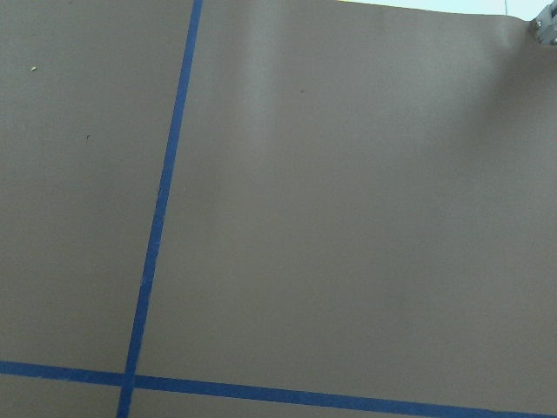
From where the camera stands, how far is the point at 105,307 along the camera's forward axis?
34.5 centimetres

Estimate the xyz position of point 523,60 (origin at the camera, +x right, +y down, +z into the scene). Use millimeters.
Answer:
(260, -160, 428)

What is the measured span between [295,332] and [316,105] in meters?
0.218

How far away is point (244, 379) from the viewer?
33.3 centimetres

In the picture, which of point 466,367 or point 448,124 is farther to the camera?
point 448,124

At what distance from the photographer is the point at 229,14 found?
16.95 inches

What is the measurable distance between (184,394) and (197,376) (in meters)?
0.017

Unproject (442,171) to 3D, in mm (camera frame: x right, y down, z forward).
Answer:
(158, -39, 390)

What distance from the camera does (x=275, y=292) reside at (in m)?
0.353

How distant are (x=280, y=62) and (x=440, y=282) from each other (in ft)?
0.870

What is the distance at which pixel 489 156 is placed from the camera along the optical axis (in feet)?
1.300

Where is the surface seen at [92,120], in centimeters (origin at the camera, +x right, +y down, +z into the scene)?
(-18.0, -8.8, 39.1)

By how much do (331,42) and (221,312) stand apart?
294 mm

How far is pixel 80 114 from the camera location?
0.393 m

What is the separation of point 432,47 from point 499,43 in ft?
0.244

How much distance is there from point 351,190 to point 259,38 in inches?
7.40

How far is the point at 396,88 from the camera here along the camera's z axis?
16.27 inches

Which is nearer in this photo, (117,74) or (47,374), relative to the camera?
(47,374)

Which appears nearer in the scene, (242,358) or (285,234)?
(242,358)

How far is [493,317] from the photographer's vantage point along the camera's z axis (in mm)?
352

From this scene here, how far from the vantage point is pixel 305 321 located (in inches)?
13.66
